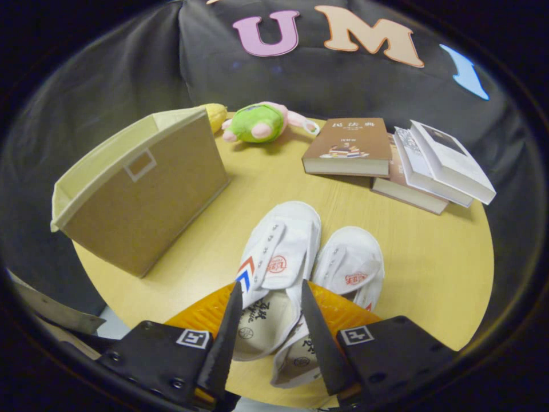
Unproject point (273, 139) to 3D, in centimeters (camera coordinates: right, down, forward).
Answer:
(-0.2, -18.5, 42.8)

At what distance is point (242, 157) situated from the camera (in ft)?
1.399

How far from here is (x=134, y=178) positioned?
0.178m

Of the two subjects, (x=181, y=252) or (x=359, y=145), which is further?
(x=359, y=145)

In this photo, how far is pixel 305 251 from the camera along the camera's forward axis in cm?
19.3

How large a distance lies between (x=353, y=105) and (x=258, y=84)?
0.395m

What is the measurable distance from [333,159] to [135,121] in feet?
2.832

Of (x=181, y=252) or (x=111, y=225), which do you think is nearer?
(x=111, y=225)

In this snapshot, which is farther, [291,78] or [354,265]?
[291,78]

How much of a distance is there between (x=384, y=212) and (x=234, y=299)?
282 mm

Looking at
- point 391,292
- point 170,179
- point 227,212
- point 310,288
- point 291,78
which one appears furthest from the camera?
point 291,78

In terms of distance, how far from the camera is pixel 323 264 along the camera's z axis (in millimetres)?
188

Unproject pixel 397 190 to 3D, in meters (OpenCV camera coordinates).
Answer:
(0.222, -0.034, 0.289)

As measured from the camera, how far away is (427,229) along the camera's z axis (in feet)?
0.805

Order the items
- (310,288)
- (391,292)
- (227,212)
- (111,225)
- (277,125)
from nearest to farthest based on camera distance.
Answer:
(310,288), (111,225), (391,292), (227,212), (277,125)

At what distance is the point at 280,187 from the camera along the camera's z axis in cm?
34.3

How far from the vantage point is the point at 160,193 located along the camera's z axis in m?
0.226

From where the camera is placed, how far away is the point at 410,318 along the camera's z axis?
15.4 cm

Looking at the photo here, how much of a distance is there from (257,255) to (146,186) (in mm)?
172

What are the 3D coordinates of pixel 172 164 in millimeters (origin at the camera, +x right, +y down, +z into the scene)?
(-140, -67, 227)

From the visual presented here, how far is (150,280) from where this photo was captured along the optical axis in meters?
0.225

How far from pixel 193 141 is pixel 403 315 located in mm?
407

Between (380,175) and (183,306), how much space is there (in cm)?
38.9
